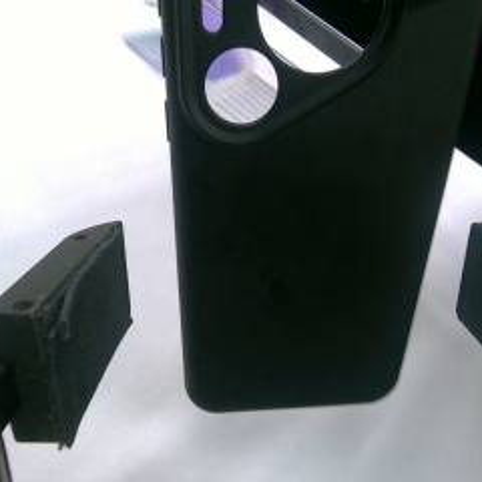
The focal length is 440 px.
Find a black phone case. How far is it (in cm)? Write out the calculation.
Position in the image: (310, 185)
Edges: (175, 205), (438, 205)
Apparent span = 438 − 175 = 263 px
Real span ≈ 7.3 cm
Depth = focal length × real span ÷ apparent span = 440 × 7.3 ÷ 263 = 12.2 cm
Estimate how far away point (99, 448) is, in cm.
17.0
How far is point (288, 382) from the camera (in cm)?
14.7
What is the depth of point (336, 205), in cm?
12.0
